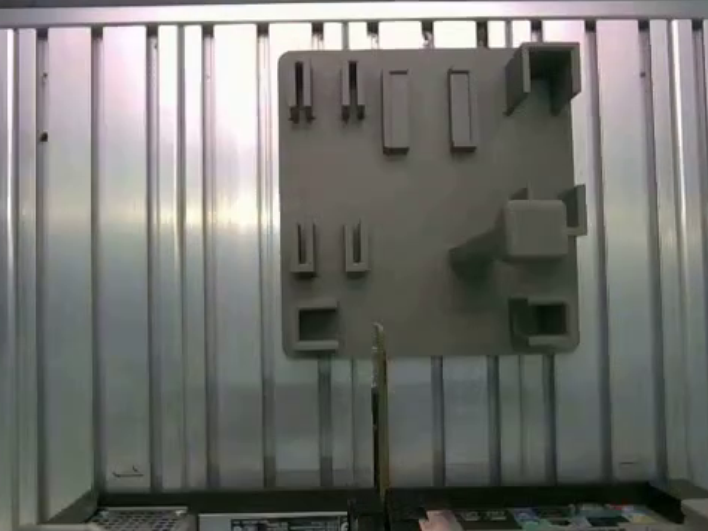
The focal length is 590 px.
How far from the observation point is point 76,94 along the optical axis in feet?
1.40

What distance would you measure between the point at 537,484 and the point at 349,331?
6.54 inches

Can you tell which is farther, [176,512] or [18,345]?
[18,345]

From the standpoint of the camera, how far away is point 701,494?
0.37 meters

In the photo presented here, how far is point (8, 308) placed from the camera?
0.41 m

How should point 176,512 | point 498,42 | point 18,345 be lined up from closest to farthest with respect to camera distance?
point 176,512 → point 18,345 → point 498,42

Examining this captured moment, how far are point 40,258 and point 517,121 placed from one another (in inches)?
13.87

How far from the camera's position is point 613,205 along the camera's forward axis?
16.90 inches

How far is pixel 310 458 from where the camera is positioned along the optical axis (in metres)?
0.41

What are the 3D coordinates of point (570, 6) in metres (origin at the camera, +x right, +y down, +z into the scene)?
(0.158, -0.189, 0.440)

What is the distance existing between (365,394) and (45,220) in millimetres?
260

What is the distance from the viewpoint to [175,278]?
16.39 inches

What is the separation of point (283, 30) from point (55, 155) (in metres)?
0.19

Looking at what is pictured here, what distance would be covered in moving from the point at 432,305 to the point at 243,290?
133 millimetres

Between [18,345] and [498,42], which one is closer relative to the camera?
[18,345]

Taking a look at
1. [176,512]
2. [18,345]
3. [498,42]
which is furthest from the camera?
[498,42]

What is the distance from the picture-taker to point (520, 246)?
10.85 inches

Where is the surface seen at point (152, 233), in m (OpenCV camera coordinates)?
(-0.143, -0.023, 0.419)

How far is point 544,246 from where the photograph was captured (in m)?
0.28

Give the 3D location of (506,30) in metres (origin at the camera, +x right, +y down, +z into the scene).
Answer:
(0.111, -0.171, 0.438)

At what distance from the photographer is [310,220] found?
395mm

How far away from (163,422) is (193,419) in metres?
0.02
